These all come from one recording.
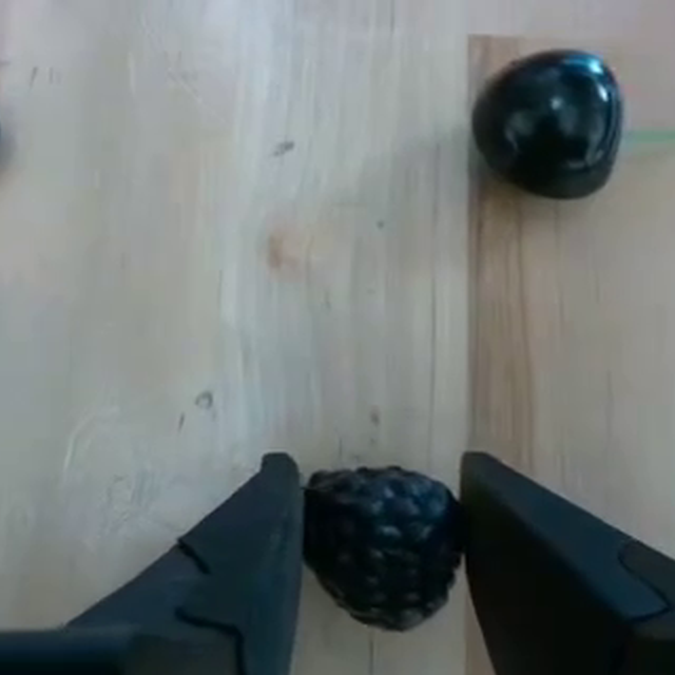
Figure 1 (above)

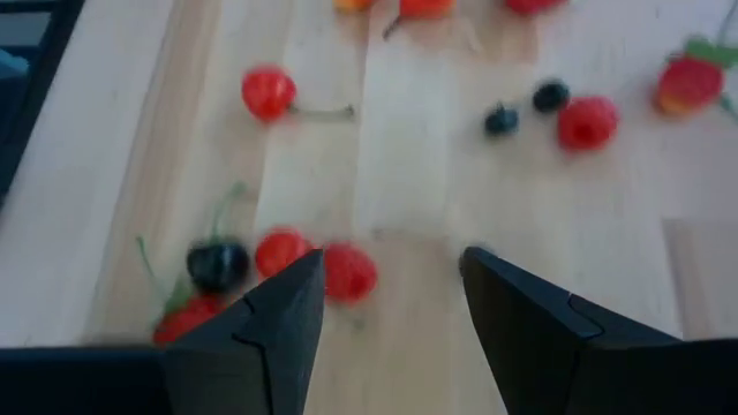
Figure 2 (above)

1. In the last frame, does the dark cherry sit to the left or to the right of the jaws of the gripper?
left
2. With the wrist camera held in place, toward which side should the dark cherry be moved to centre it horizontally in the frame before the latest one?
left
